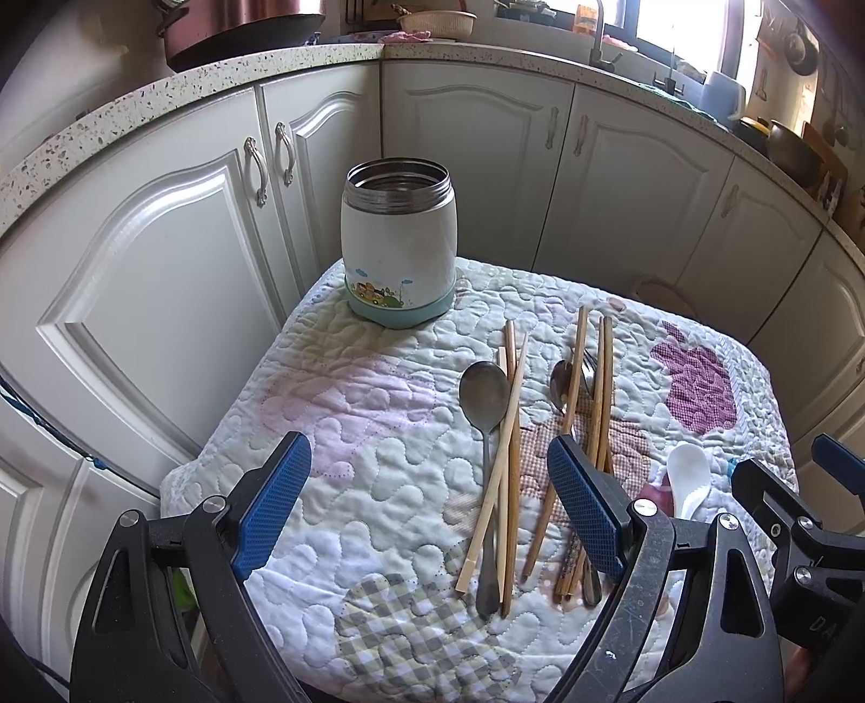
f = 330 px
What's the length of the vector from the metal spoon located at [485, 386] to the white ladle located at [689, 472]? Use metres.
Around 0.200 metres, point to point.

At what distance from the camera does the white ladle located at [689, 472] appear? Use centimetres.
20.6 centimetres, roughly.

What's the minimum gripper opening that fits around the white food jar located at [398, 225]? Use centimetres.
About 9.4 centimetres, judging by the image.

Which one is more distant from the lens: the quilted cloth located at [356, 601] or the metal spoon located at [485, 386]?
The metal spoon is more distant.

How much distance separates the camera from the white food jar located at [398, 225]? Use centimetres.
It's about 22.5 centimetres away.

